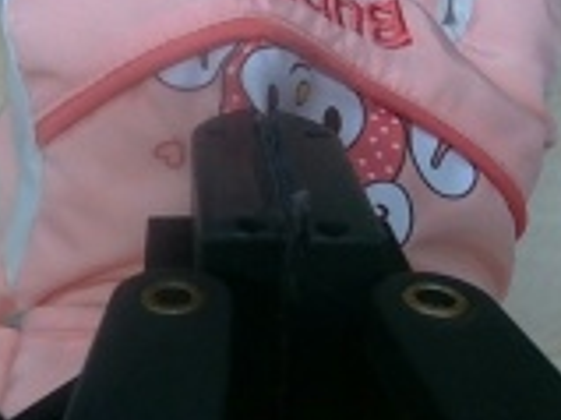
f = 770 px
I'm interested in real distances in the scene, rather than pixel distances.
The point at 435,51 lies at a distance from the point at 456,37 of about two centimetres.
Of the point at 266,167 and the point at 435,51, the one in front from the camera's view is the point at 266,167.
Comparing the point at 372,234 with the point at 456,37, the object at greater depth is the point at 456,37.
